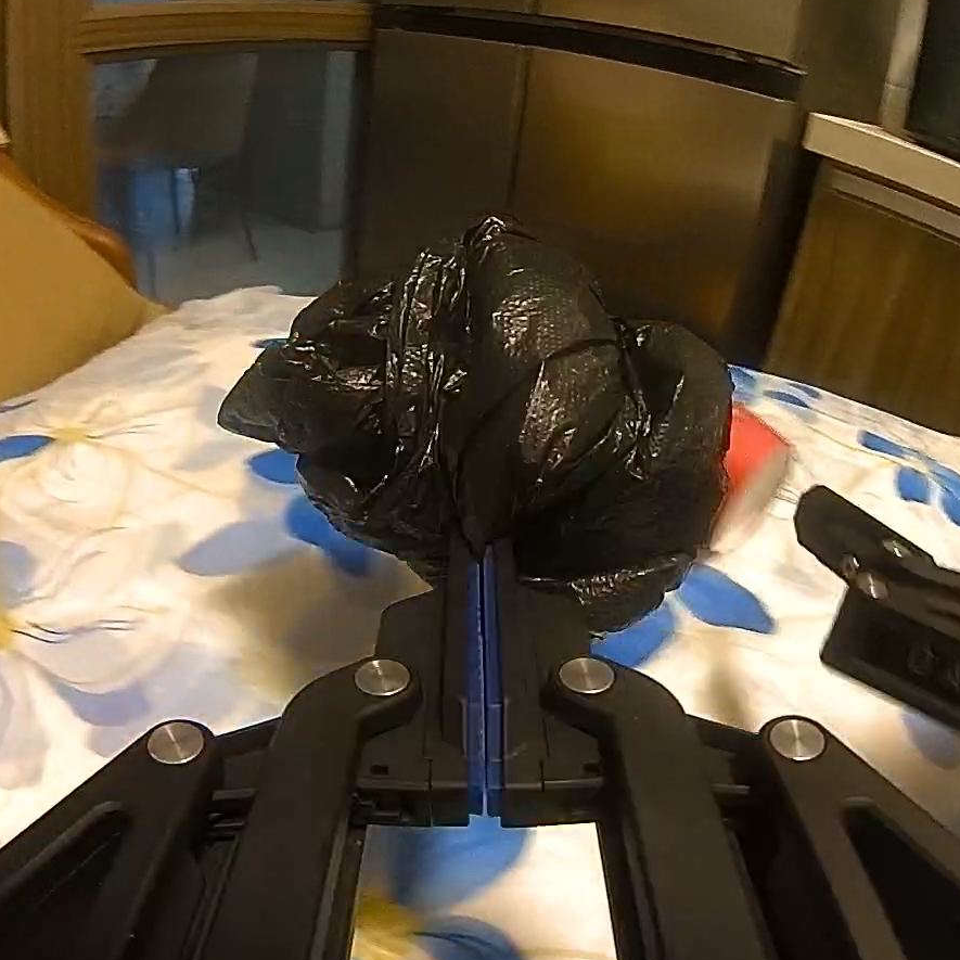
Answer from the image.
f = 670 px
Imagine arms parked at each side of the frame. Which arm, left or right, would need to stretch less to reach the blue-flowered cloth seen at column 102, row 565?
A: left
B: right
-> A
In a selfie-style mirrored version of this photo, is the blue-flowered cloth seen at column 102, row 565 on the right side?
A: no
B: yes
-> B
